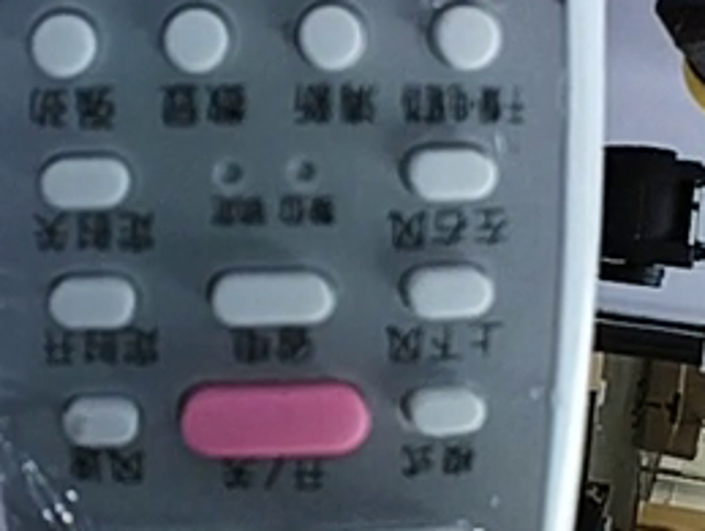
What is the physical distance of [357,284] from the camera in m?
0.071

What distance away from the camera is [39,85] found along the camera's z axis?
0.065 m

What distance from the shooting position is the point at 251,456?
0.072m

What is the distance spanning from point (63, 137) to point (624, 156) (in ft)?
1.793

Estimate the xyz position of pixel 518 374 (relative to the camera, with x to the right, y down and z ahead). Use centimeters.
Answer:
(1.3, 0.9, 7.4)

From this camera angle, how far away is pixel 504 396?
0.243 feet

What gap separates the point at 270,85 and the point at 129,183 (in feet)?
0.042

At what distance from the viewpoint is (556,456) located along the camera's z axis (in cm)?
7.6

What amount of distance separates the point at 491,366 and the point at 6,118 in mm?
42

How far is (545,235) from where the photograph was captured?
0.071m

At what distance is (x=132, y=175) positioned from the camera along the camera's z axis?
0.067 meters

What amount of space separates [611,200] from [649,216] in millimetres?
26

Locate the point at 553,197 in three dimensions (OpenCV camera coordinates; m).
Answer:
(0.016, -0.005, 0.071)

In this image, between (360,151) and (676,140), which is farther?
(676,140)

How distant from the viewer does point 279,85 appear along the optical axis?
6.7cm

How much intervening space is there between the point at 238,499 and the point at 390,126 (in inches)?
1.25

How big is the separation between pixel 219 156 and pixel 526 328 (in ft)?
0.090

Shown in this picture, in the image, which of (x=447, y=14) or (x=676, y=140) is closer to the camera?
(x=447, y=14)

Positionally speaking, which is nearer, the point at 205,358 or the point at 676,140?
the point at 205,358

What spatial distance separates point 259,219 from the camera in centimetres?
6.9

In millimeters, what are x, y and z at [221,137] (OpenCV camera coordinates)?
(-10, -9, 67)
